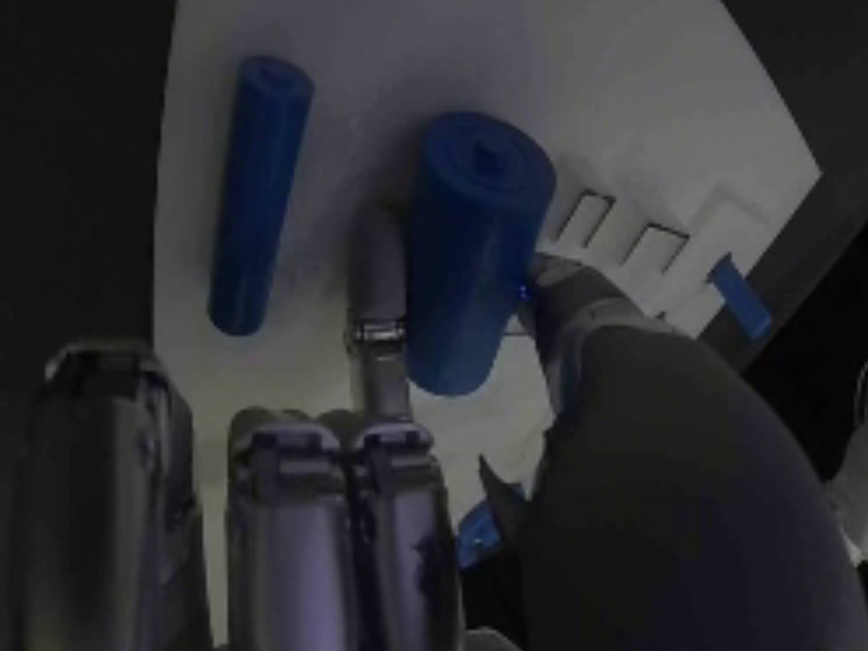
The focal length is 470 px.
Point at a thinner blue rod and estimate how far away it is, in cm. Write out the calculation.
Location: (253, 194)
Endpoints: (231, 335), (280, 59)
Span in the image = sqrt((280 - 231)^2 + (335 - 59)^2) = 280 px
Actual span ≈ 5.0 cm
Depth = focal length * actual span / span in the image = 470 * 5.0 / 280 = 8.4 cm
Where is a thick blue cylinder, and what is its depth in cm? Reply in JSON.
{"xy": [474, 243], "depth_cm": 10.3}
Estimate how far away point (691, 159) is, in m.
0.185
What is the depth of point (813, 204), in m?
0.330
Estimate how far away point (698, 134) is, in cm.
17.6
